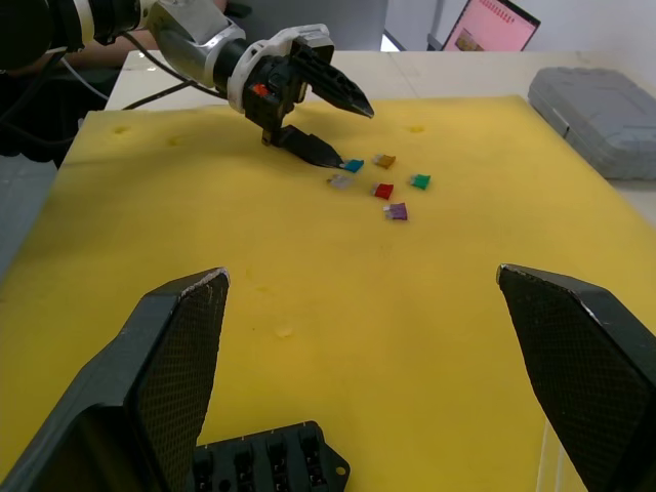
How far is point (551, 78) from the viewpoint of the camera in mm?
559

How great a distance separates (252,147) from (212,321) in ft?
1.13

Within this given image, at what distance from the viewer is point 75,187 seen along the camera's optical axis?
1.156 feet

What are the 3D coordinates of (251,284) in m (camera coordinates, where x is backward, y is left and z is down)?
(-0.286, 0.054, 0.027)

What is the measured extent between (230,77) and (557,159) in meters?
0.35

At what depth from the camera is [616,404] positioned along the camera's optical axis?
2.51 inches

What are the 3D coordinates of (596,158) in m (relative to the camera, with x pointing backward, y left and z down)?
(-0.469, -0.309, -0.102)

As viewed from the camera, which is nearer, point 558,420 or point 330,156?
point 558,420

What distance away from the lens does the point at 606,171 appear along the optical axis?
0.47 metres

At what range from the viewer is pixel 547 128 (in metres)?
0.48

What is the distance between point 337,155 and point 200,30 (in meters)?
0.17

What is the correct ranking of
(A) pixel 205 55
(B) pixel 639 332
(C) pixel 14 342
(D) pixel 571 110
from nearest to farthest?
1. (B) pixel 639 332
2. (C) pixel 14 342
3. (A) pixel 205 55
4. (D) pixel 571 110

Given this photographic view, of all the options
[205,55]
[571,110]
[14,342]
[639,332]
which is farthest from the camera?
[571,110]

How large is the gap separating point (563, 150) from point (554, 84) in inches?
6.06

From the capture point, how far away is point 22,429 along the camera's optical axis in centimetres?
21.3

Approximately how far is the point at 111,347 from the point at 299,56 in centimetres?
34.7

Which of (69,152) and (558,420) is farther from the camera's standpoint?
(69,152)

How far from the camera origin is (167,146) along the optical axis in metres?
0.40

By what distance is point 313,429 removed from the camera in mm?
194

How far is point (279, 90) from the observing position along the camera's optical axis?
35.2cm

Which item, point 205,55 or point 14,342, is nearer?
point 14,342

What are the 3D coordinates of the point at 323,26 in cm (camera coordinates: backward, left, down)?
(-41.0, 0.6, -22.3)
